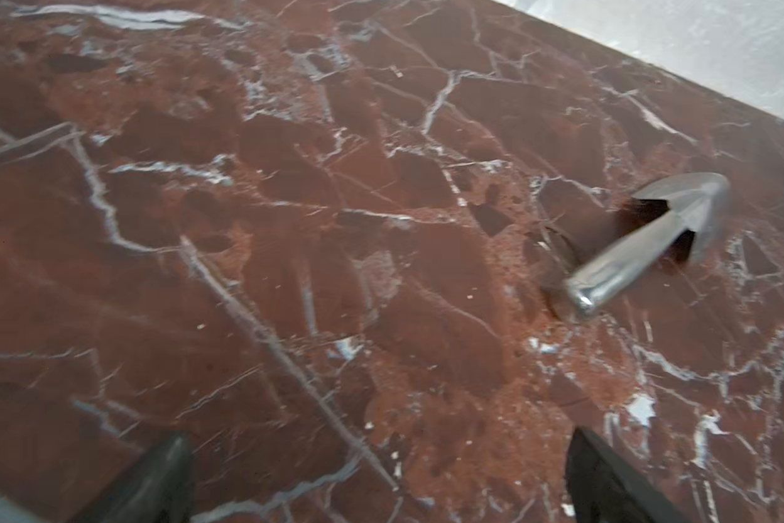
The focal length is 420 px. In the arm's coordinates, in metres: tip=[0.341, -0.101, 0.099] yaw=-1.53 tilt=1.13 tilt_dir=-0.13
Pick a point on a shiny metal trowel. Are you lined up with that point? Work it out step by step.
Shiny metal trowel: pixel (692, 193)
Going straight down, the gripper lands at: (294, 496)
Offset right in the picture ≈ 0.284 m
Offset up in the picture ≈ 0.188 m
Picture right, in the arm's axes = (cos(yaw), sin(yaw)) = (cos(-1.53), sin(-1.53)) = (0.041, -0.999)
Picture up, in the arm's axes = (-sin(yaw), cos(yaw)) = (0.999, 0.041)
Move = offset right * picture right + offset up * picture up = 0.284 * (0.041, -0.999) + 0.188 * (0.999, 0.041) = (0.199, -0.276) m
Goal = tip + move = (0.341, -0.101) + (0.199, -0.276) = (0.540, -0.377) m
Distance to move = sqrt(0.199^2 + (-0.276)^2) = 0.340 m
Lined up (within 0.02 m)? 0.340 >= 0.02, so no
